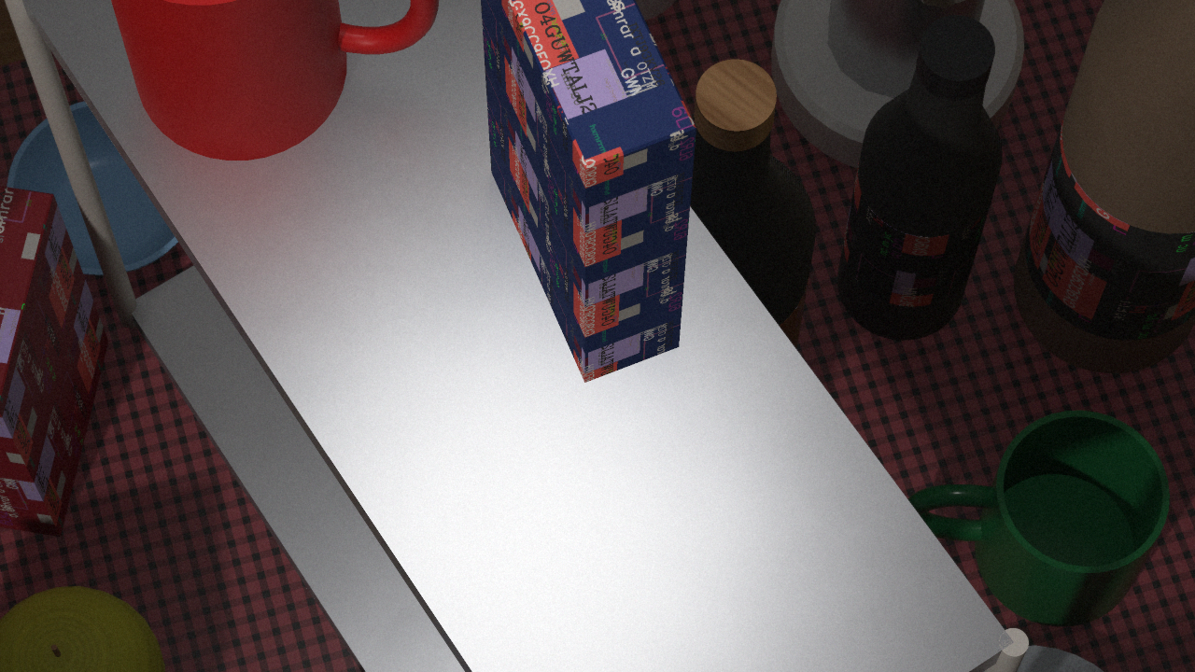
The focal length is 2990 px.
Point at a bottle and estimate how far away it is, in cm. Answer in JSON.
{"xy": [923, 189], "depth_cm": 126.2}
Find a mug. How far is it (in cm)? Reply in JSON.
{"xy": [1065, 512], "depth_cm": 136.2}
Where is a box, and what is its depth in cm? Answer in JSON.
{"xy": [593, 170], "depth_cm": 89.6}
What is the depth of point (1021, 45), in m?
1.424
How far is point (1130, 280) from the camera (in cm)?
129.7
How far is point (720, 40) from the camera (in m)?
1.461
